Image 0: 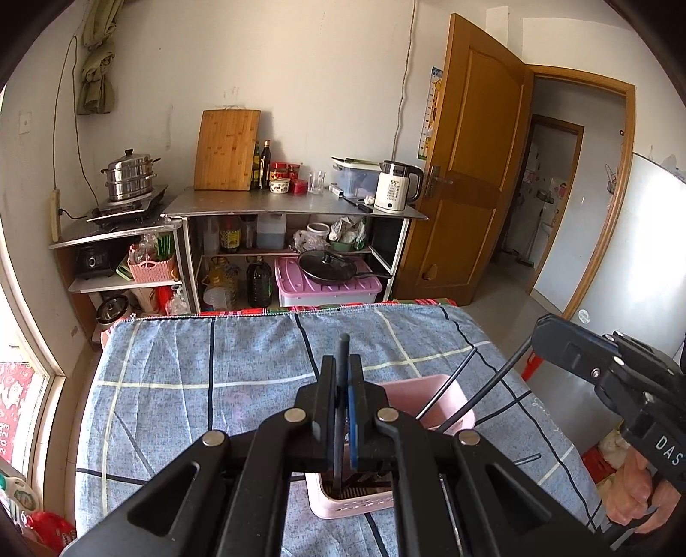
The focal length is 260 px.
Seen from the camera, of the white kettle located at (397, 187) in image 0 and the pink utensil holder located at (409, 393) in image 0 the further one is the white kettle.
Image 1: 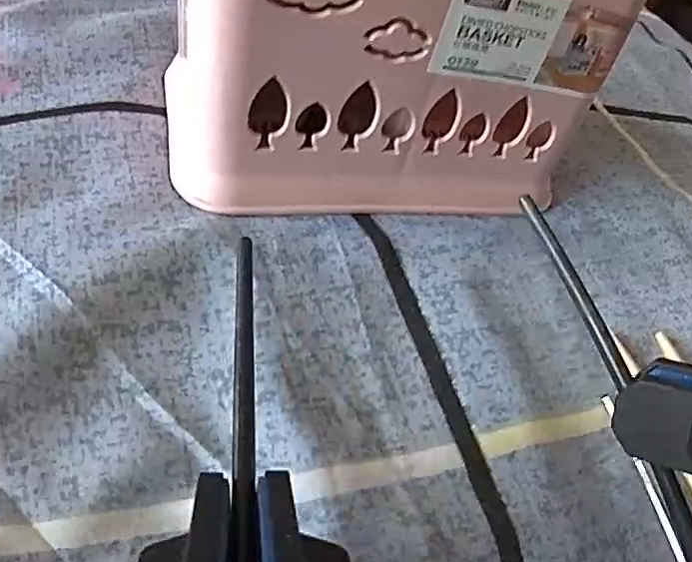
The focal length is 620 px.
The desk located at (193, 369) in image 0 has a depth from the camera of thirty-six centimetres.
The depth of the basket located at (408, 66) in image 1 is seventeen centimetres.
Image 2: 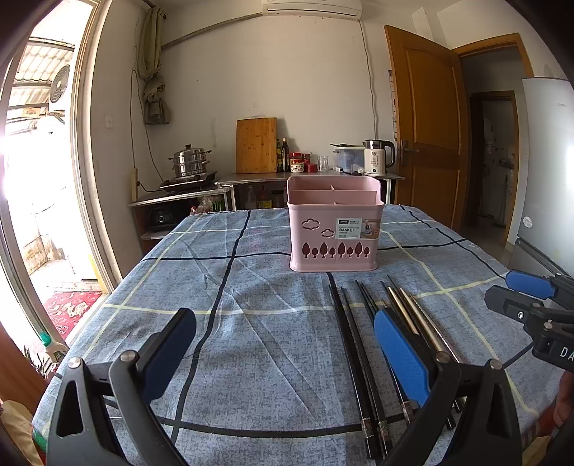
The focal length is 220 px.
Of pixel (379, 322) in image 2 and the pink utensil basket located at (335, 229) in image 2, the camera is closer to pixel (379, 322) in image 2.
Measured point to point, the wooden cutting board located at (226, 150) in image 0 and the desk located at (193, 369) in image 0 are one hundred eighteen centimetres apart.
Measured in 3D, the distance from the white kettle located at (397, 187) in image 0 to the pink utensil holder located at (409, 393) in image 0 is one hundred six centimetres.
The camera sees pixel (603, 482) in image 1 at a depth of sixteen centimetres.
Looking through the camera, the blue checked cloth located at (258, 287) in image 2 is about thirty-one centimetres away.
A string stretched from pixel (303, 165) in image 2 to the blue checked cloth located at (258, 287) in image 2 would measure one hundred forty-two centimetres.
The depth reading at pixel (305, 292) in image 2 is thirty centimetres.
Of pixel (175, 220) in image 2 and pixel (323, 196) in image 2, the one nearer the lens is pixel (323, 196) in image 2.
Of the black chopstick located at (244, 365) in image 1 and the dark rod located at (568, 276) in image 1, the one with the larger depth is the dark rod.
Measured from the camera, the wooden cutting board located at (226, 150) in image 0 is one hundred eleven centimetres away.
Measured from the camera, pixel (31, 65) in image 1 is twenty-two centimetres away.
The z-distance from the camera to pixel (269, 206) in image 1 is twenty centimetres.
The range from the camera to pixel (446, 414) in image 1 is sixteen centimetres.
